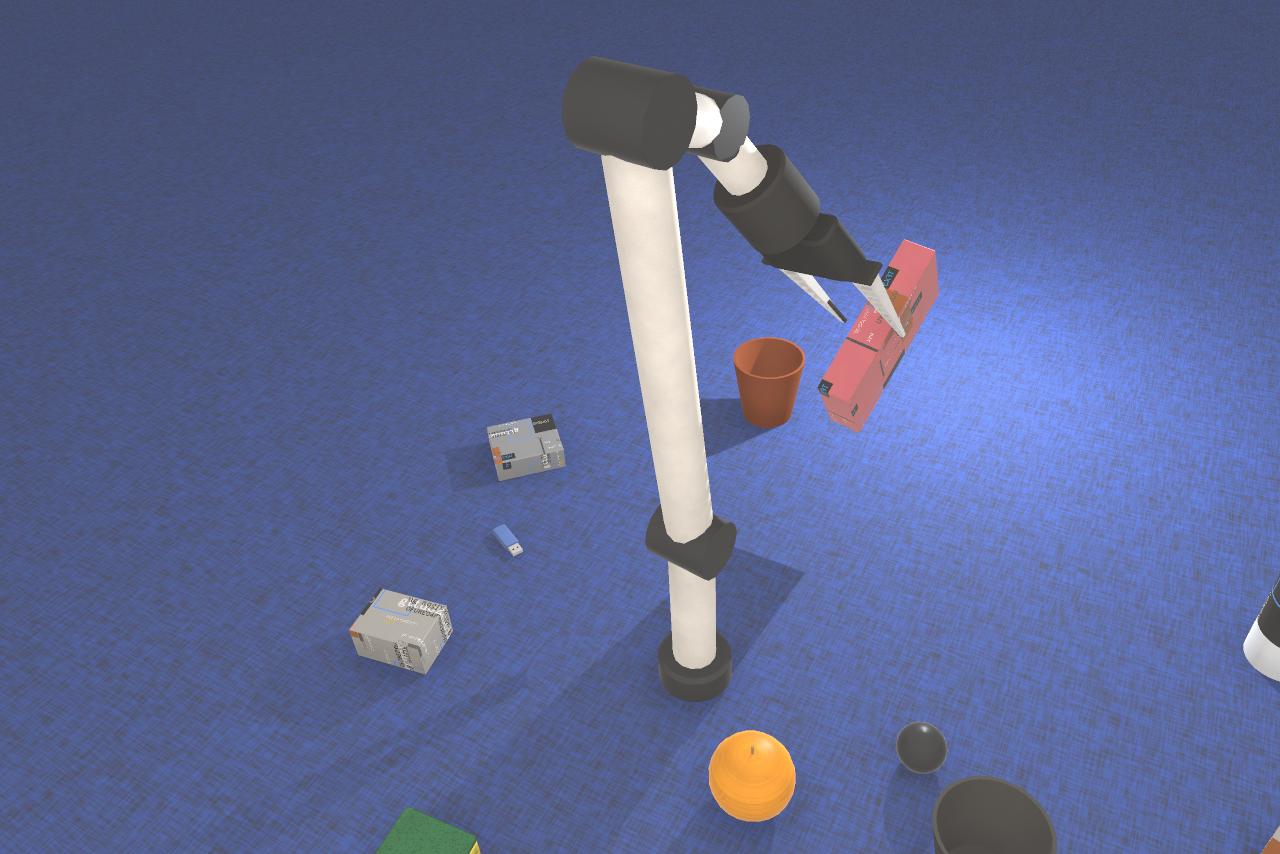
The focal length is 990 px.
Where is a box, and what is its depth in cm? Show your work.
Position in the image: (401, 630)
Edge pixels: (358, 617), (445, 642)
Apparent span = √((445 - 358)² + (642 - 617)²) = 91 px
Actual span ≈ 8.9 cm
Depth = focal length × actual span / apparent span = 990 × 8.9 / 91 = 96.8 cm
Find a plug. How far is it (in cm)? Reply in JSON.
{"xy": [507, 539], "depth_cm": 110.0}
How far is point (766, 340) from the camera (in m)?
1.239
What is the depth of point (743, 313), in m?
1.440
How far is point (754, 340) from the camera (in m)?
1.236
